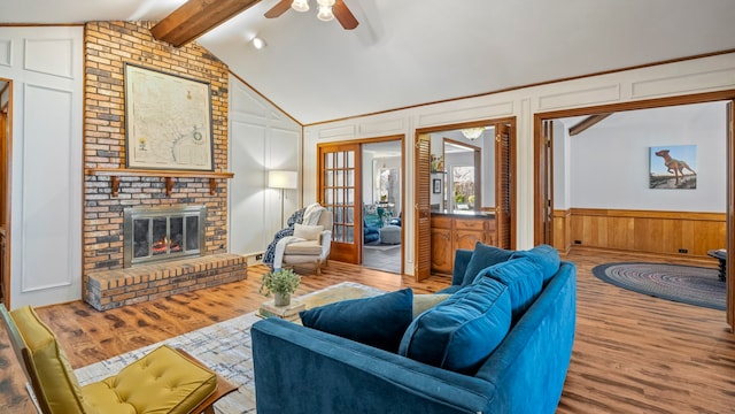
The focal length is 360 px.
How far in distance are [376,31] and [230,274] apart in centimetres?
346

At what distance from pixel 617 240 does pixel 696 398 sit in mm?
5842

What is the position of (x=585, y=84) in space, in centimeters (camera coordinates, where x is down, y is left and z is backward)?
(-126, -225, -370)

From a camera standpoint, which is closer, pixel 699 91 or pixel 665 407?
pixel 665 407

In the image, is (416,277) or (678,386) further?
(416,277)

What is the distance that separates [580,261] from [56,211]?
7449mm

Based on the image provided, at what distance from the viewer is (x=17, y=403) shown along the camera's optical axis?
211 cm

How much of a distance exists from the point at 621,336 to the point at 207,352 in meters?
3.41

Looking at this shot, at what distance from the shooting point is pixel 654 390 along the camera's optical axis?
2244 millimetres

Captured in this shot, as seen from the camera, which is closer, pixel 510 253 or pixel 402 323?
pixel 402 323

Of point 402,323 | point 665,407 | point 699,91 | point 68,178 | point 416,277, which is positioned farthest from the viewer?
point 416,277

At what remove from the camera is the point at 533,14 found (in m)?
3.11

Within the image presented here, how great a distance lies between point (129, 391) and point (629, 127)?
8.63 m

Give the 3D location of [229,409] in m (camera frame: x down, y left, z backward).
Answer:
(1.15, 0.78, -2.02)

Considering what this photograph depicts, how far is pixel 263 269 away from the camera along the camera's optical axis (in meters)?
5.42

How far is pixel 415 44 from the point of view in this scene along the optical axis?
3.85 metres

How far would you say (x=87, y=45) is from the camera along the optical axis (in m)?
3.88

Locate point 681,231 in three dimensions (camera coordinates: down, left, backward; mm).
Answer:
(447, -5690, -6473)

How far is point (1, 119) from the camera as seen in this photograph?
13.6 feet

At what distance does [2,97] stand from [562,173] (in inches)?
332

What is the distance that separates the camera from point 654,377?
7.86 ft

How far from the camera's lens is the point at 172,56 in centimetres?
462

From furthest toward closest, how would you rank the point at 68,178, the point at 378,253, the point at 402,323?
the point at 378,253, the point at 68,178, the point at 402,323
